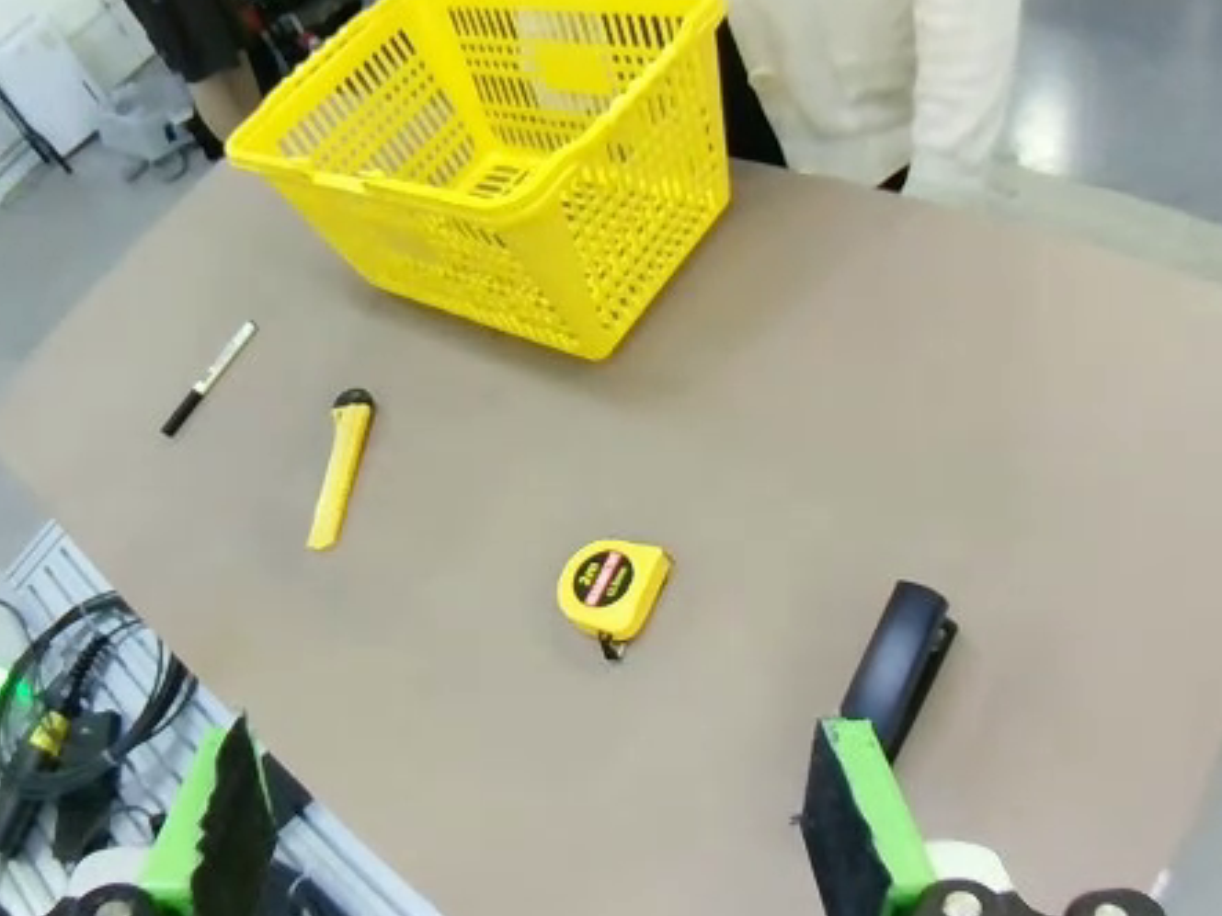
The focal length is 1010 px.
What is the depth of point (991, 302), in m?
0.61
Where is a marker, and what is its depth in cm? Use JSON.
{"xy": [238, 340], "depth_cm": 104.3}
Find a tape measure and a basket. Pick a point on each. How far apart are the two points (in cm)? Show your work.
Tape measure: at (613, 580), depth ≈ 58.4 cm
Basket: at (503, 144), depth ≈ 91.0 cm
Gap in the image plane ≈ 36.4 cm
Depth gap = 91.0 − 58.4 = 32.6 cm
Total distance = √(gap in the image plane² + depth gap²) = √(36.4² + 32.6²) = 48.9 cm
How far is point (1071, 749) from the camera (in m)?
0.43
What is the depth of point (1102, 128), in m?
1.78
